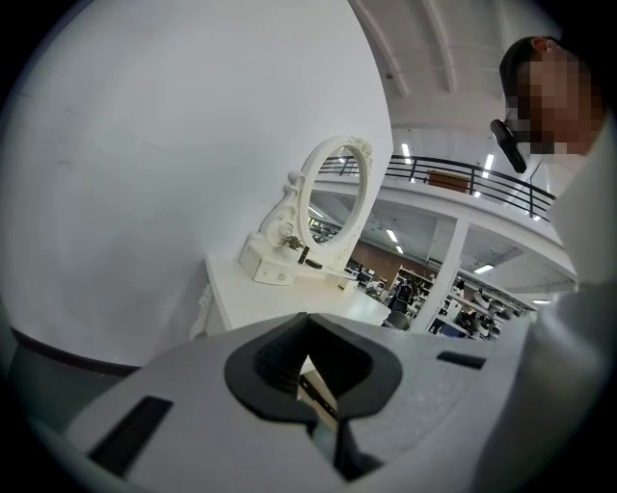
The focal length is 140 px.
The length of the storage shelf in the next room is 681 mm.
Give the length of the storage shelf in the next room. 681 mm
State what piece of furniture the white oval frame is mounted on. The oval frame is mounted on a white dressing table.
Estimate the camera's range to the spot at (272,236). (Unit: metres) 0.556
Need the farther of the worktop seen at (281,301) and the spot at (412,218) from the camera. spot at (412,218)
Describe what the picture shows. A fisheye view past a gripper's black jaws shows a white dressing table with an oval mirror beside a pale wall, with a person at the right and a large room with a railed upper level behind.
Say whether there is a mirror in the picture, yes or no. Yes, there is.
